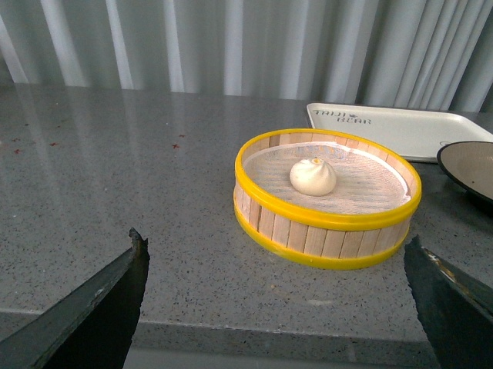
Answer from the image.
(1) How wide is the steamer basket from the gripper's point of view? I need it in millimetres.
Solution: 189 millimeters
(2) Quick one: is the cream-white bun under 20 millimeters wide? Reply YES or NO.
Solution: NO
(3) Report the depth value at the tray at [372, 122]. I need it in millimetres.
Solution: 705 millimeters
